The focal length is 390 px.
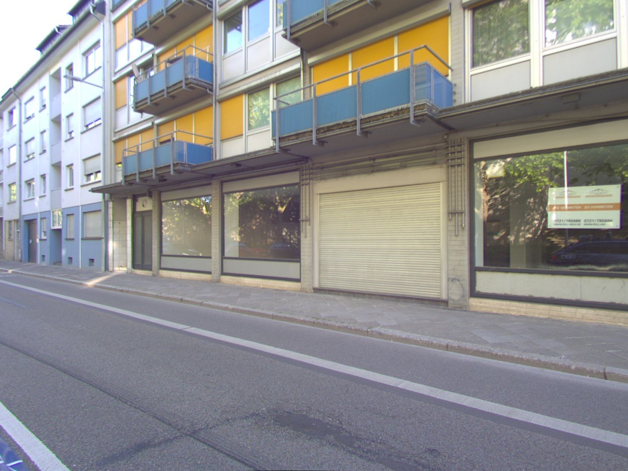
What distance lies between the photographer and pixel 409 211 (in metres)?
8.84

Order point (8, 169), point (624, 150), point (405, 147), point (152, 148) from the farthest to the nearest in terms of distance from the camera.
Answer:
1. point (8, 169)
2. point (152, 148)
3. point (405, 147)
4. point (624, 150)

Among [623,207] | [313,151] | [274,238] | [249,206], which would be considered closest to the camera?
[623,207]

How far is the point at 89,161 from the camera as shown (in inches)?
785

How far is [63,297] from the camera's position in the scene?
11.0 meters

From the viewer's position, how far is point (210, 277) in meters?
13.3

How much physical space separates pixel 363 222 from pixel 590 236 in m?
14.3

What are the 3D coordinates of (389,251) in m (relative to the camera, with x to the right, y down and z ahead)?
(1.74, 0.37, 9.13)

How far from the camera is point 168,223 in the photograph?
15824mm

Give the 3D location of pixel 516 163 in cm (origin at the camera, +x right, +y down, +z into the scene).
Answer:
(420, -146, 839)

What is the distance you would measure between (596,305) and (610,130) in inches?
110

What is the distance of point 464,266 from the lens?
7.99 meters

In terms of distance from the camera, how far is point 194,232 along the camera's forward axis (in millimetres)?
16782

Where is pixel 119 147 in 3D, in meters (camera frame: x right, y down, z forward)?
(-9.08, -4.01, 17.82)

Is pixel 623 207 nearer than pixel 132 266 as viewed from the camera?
Yes

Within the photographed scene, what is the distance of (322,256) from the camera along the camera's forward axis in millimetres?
10313

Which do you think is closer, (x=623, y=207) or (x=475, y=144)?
(x=623, y=207)

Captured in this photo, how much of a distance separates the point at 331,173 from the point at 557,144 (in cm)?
492

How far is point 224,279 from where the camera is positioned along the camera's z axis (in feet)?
42.1

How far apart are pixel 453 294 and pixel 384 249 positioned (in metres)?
1.82

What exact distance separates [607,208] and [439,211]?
109 inches

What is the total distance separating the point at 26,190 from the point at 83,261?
40.2 feet

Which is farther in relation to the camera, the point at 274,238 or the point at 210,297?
the point at 274,238
